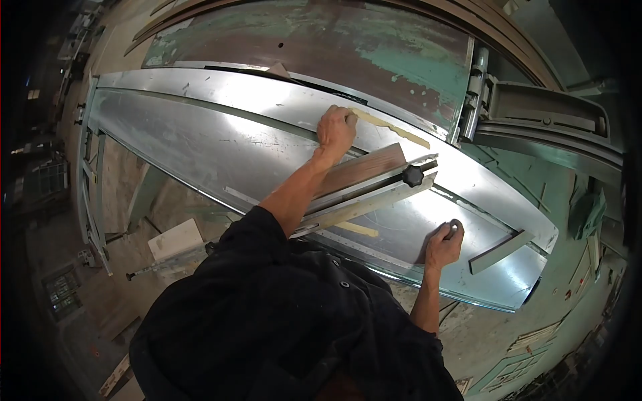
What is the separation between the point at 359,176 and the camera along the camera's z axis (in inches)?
19.29

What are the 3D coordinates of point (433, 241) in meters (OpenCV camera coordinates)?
(0.291, 0.108, 0.474)

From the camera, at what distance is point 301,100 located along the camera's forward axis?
0.491 meters

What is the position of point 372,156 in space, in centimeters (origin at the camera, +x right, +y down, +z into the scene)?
(12.4, -10.4, 48.7)

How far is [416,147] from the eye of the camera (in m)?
0.465

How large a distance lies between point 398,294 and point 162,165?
173.9 centimetres

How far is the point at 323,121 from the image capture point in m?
0.429

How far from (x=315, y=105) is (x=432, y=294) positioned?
1.844 feet

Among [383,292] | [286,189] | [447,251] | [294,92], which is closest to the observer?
[383,292]

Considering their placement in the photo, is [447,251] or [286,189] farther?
[447,251]

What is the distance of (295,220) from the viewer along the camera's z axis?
39.1cm

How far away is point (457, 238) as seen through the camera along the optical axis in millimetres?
431

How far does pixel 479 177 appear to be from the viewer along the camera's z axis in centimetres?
44.8

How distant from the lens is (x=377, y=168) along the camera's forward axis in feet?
1.586

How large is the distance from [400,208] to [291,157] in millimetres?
309

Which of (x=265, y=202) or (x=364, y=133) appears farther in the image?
(x=364, y=133)

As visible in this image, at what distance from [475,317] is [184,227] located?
246.1cm

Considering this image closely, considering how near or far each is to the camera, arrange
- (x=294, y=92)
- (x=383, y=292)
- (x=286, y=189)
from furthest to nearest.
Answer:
(x=294, y=92), (x=286, y=189), (x=383, y=292)

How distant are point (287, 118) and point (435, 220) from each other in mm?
477

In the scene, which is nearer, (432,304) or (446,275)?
(432,304)

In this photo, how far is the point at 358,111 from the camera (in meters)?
0.478

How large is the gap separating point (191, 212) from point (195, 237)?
4.277ft

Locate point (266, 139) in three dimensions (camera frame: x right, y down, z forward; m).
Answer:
(-0.150, -0.163, 0.528)
